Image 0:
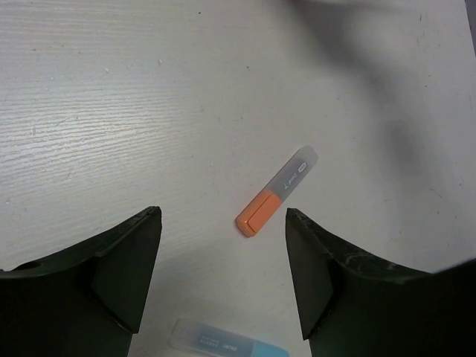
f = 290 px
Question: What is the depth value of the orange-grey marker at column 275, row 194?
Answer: around 11 inches

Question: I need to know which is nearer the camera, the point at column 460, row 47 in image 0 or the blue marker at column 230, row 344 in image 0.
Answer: the blue marker at column 230, row 344 in image 0

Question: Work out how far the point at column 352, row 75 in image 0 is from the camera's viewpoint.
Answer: around 15 inches

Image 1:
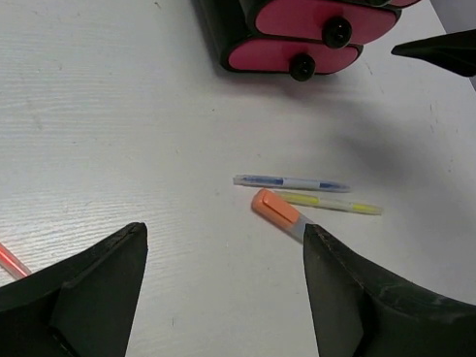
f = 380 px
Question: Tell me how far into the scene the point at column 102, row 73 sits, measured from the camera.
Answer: around 14 inches

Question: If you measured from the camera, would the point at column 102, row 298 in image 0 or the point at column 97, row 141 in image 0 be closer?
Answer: the point at column 102, row 298 in image 0

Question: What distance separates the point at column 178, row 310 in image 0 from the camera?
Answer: around 10 inches

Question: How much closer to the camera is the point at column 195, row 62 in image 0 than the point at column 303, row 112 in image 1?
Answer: 8 inches

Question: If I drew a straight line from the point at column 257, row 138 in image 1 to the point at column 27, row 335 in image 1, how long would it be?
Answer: around 14 inches

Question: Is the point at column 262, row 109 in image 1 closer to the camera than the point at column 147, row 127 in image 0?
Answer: no

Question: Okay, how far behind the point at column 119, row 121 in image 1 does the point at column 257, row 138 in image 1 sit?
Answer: around 3 inches

